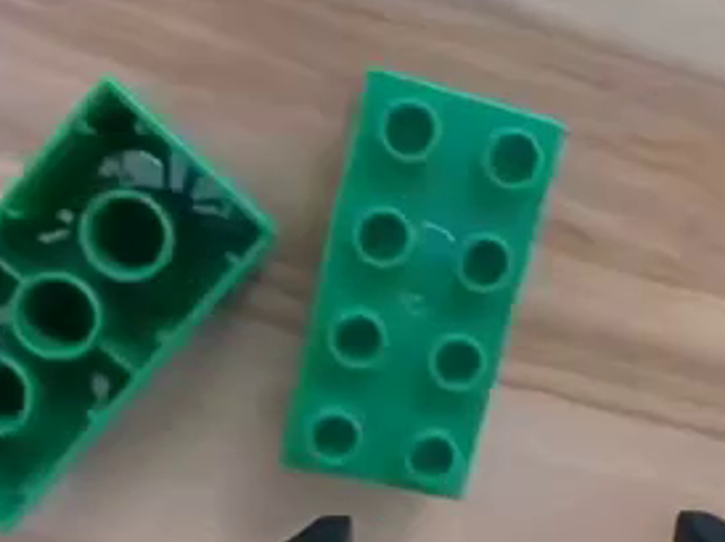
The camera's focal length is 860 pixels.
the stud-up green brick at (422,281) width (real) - 0.031 meters
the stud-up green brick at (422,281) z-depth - 0.134 meters
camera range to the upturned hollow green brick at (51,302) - 0.131 meters
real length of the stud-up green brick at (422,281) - 0.062 meters
